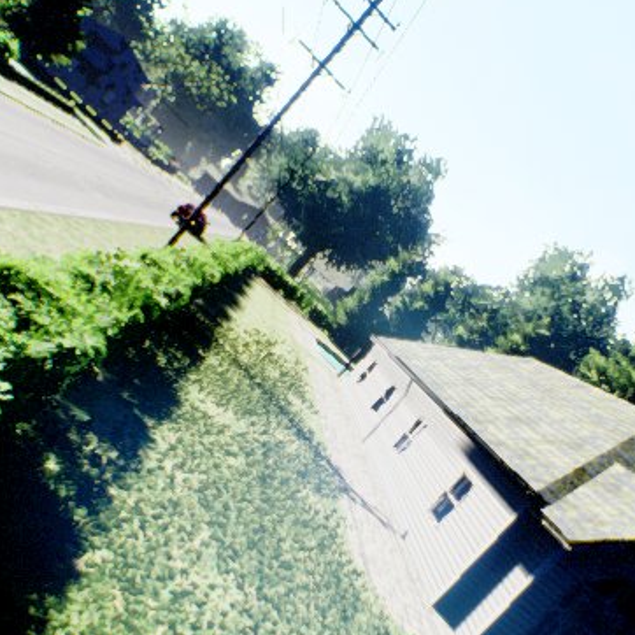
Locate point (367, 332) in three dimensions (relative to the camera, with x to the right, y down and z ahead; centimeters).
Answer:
(507, 165, 5463)

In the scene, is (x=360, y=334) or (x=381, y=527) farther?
(x=360, y=334)

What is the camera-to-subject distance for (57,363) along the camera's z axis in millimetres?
5350

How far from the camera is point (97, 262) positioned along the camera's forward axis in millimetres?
8805

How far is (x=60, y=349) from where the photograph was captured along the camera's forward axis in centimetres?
535

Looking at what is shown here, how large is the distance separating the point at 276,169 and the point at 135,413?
6917 cm

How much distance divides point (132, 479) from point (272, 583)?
94.4 inches

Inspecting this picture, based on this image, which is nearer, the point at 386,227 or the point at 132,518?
the point at 132,518

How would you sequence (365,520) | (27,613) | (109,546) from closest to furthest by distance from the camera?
(27,613) < (109,546) < (365,520)

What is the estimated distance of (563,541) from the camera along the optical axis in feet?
32.1

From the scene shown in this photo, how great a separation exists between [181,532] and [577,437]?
38.3ft

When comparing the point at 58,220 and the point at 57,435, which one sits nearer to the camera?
the point at 57,435

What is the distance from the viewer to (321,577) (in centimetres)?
888

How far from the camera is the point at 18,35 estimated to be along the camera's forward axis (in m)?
59.7

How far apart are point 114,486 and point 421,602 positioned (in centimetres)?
741

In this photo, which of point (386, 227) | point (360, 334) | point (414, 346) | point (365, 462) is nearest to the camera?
point (365, 462)

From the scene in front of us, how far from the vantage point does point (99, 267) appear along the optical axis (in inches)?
344

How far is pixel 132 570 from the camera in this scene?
19.8ft

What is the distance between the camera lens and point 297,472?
1282cm

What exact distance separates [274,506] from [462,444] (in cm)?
732

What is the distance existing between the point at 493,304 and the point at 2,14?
182 ft

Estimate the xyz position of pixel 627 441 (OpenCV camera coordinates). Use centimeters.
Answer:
(881, 348, 1461)

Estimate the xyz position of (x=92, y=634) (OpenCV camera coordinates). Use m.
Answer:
(-1.97, 2.81, 4.90)
